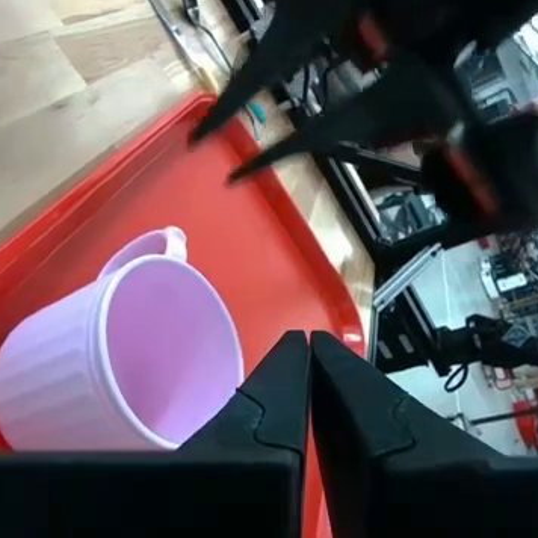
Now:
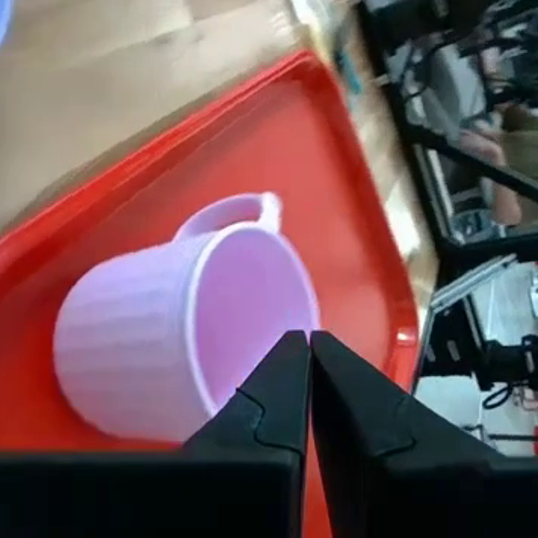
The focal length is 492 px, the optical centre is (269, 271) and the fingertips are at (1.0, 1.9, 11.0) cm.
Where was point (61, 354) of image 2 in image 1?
out of view
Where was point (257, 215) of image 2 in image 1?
[164, 247]
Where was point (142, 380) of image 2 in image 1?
[74, 413]
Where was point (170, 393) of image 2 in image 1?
[99, 419]
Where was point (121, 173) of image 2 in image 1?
[38, 228]
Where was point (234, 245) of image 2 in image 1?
[141, 277]
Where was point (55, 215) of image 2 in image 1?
out of view
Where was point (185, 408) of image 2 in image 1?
[119, 433]
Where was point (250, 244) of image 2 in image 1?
[157, 273]
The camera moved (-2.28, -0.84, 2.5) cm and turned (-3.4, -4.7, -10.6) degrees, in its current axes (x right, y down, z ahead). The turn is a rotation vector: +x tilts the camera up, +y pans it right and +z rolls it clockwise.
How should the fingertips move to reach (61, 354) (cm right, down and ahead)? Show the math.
Match in image 1: out of view, so can't triangulate
Depth ≈ 19.9 cm
Right of the camera = (x - centre x) * depth / focal length = (61 - 269) * 19.9 / 492 = -8.4 cm
Down from the camera = (y - centre y) * depth / focal length = (354 - 271) * 19.9 / 492 = 3.4 cm
Offset = (right, down, depth) - fingertips = (-8.4, 3.4, 19.9) - (1.0, 1.9, 11.0) = (-9.4, 1.5, 8.9) cm
Between the fingers? no
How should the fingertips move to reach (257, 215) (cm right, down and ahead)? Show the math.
Match in image 1: (164, 247)
Lens distortion: small
Without the rotation = (164, 247) rotated by (3.4, 4.7, 10.6) degrees = (214, 203)
Disparity in x = 214 - 257 = -43 px
Pixels from centre = 214 - 269 = -55 px
Depth = (focal length * move right - pixels from centre * move ahead) / disparity = (492 * (-2.28) - (-55) * 2.5) / (-43) = (-1121.76 - (-137.5)) / (-43) = -984.26 / (-43) = 22.9 cm
Right of the camera = (x - centre x) * depth / focal length = (257 - 269) * 22.9 / 492 = -0.6 cm
Down from the camera = (y - centre y) * depth / focal length = (215 - 271) * 22.9 / 492 = -2.6 cm
Offset = (right, down, depth) - fingertips = (-0.6, -2.6, 22.9) - (1.0, 1.9, 11.0) = (-1.6, -4.5, 11.9) cm
Between the fingers? no
